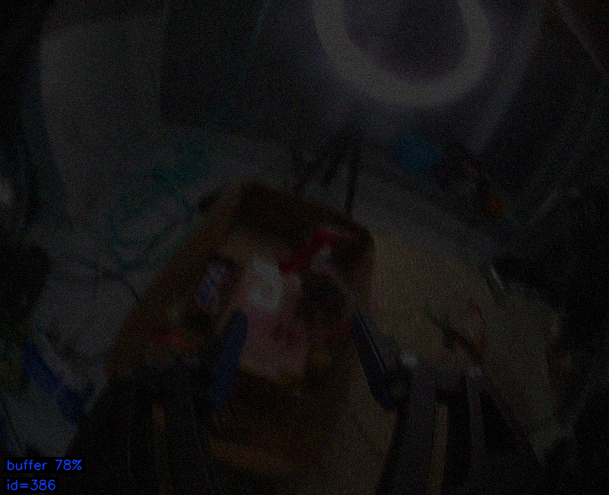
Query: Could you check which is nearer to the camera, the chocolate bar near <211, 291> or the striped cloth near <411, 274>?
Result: the chocolate bar
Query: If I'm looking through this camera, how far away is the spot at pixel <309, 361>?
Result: 18.6 cm
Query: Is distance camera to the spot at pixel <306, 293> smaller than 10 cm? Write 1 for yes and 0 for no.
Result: 0
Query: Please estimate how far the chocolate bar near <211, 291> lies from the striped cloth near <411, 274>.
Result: 28.1 cm
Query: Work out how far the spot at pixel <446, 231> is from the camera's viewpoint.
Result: 49.7 cm
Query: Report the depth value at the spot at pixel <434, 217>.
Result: 48.0 cm
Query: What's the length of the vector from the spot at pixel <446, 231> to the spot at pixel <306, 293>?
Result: 47.3 cm
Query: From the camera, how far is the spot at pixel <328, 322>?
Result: 19.3 cm
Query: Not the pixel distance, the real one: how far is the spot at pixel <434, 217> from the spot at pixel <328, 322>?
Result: 43.3 cm
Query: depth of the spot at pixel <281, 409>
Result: 17.7 cm
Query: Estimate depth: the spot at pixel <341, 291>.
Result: 19.2 cm
